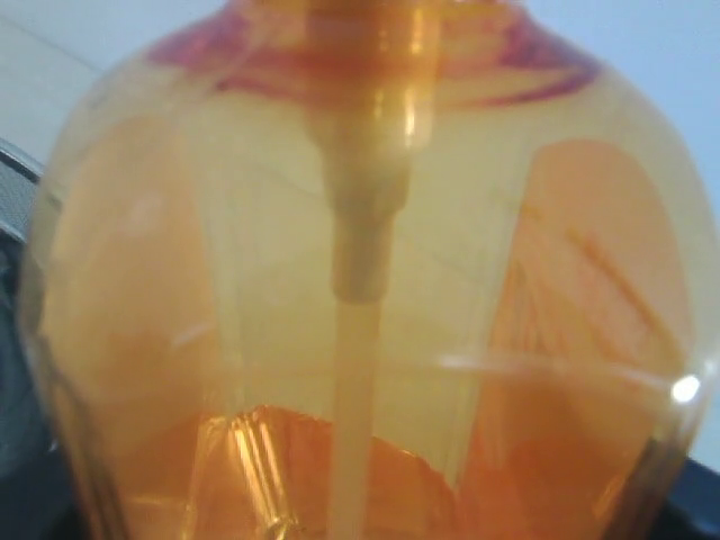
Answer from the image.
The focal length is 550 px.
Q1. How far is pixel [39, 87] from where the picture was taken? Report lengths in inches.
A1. The camera is 14.1 inches from pixel [39, 87].

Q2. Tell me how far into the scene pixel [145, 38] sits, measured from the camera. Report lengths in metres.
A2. About 0.380 metres from the camera.

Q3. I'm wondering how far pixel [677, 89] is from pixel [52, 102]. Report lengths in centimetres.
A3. Roughly 38.2 centimetres in a straight line.

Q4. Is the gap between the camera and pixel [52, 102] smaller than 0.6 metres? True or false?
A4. True

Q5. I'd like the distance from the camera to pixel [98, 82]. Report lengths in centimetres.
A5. I'd estimate 38.1 centimetres.

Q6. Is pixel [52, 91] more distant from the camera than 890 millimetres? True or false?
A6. False

